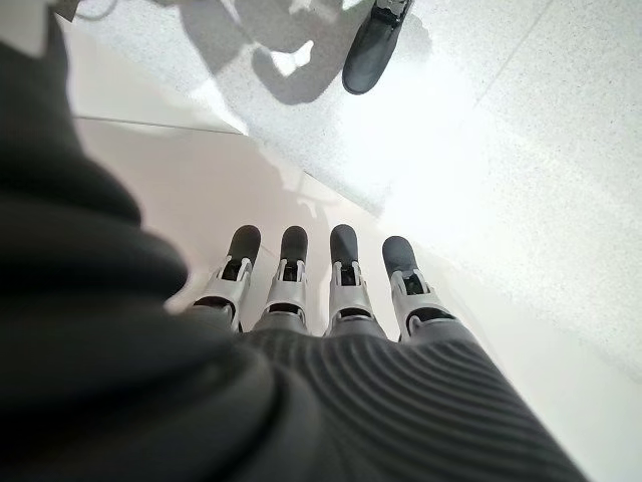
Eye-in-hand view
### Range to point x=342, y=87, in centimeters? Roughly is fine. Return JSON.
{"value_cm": 54}

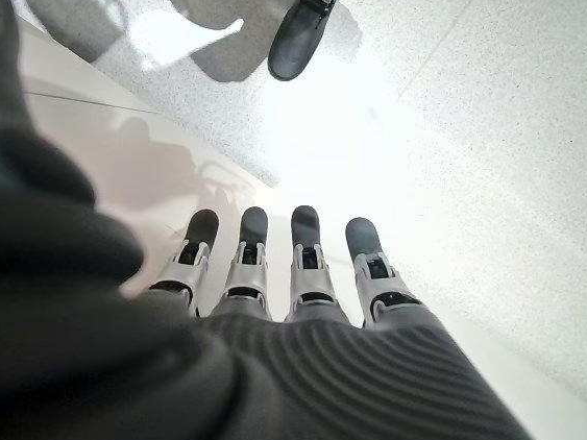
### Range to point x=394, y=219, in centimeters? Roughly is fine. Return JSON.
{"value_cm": 59}

